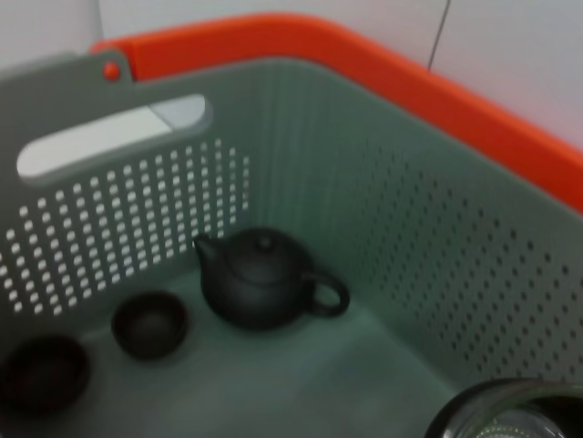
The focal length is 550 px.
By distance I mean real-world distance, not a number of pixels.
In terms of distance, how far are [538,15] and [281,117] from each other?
0.164m

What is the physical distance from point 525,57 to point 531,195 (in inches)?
2.60

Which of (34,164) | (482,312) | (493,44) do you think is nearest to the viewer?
(493,44)

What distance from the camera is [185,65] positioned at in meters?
0.313

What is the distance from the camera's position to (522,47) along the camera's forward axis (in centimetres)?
26.3

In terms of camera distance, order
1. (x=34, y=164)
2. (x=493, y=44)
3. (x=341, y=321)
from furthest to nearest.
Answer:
(x=34, y=164), (x=341, y=321), (x=493, y=44)

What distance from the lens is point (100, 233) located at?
13.36 inches

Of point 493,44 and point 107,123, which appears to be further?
point 107,123

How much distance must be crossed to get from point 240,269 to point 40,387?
139 millimetres

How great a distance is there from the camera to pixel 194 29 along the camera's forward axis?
1.011ft

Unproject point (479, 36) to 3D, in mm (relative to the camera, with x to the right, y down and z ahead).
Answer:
(91, -91, 278)

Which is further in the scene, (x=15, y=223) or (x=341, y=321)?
(x=341, y=321)

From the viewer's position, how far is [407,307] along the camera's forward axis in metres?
0.372

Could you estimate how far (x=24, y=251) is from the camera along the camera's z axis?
1.014ft

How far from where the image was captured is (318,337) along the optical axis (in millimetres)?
387

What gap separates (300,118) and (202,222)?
10.3 centimetres

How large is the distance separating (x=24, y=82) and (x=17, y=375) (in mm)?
180

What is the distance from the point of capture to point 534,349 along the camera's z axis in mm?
305

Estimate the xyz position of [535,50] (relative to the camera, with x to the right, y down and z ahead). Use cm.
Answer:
(11.1, -7.9, 25.9)

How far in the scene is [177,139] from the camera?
13.36 inches

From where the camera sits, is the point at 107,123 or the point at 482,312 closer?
the point at 482,312

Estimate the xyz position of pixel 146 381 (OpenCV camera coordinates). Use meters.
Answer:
(-0.095, 0.101, 0.349)

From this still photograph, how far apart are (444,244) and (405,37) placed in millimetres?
120
